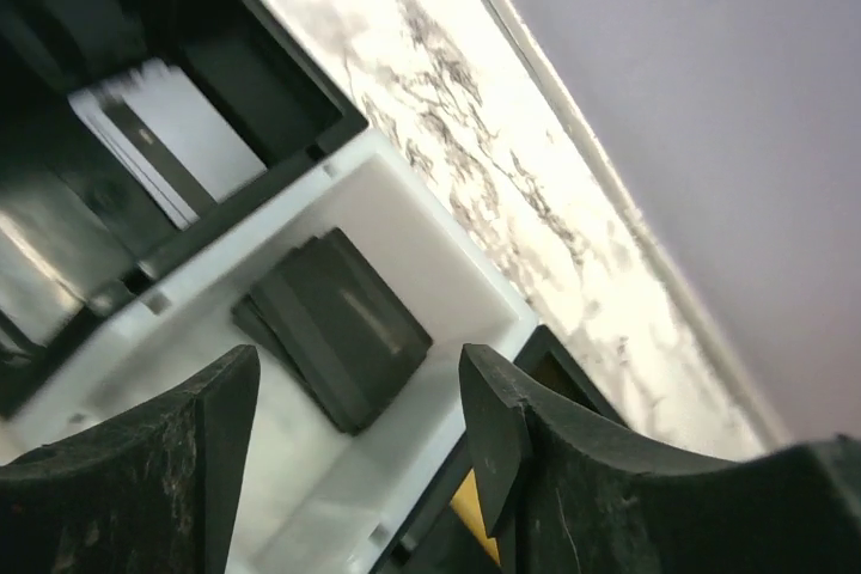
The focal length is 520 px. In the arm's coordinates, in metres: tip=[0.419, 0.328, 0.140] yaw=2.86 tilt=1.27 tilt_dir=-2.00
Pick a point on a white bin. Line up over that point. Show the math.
White bin: at (333, 484)
Spot straight below the gripper: (260, 407)
Gap right in the picture ~ 0.035 m
Gap up in the picture ~ -0.035 m
Picture right, in the arm's axes = (cos(yaw), sin(yaw)) = (cos(2.86), sin(2.86)) = (-0.961, 0.278)
Picture up, in the arm's axes = (-sin(yaw), cos(yaw)) = (-0.278, -0.961)
Move = gap right * picture right + gap up * picture up = 0.035 * (-0.961, 0.278) + (-0.035) * (-0.278, -0.961) = (-0.024, 0.043) m
New position = tip + move = (0.419, 0.328) + (-0.024, 0.043) = (0.395, 0.371) m
Length of the move = sqrt((-0.024)**2 + 0.043**2) = 0.049 m
Lined up before moving (within 0.02 m)? 0.049 >= 0.02, so no
